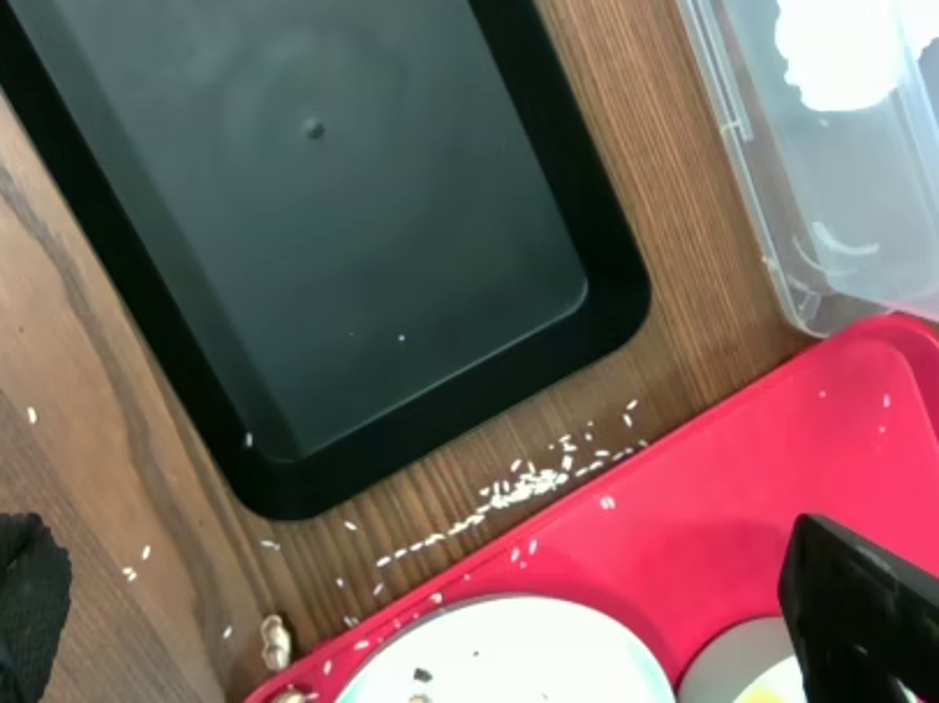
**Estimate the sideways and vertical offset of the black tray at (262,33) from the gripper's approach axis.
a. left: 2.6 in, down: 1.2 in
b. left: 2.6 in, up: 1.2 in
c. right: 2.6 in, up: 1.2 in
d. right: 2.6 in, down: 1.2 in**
b

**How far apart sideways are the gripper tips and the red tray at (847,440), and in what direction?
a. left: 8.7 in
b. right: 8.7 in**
b

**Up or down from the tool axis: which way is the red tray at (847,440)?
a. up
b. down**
b

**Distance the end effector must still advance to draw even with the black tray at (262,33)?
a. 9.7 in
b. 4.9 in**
a

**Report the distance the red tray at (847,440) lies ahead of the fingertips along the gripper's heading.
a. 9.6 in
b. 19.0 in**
a

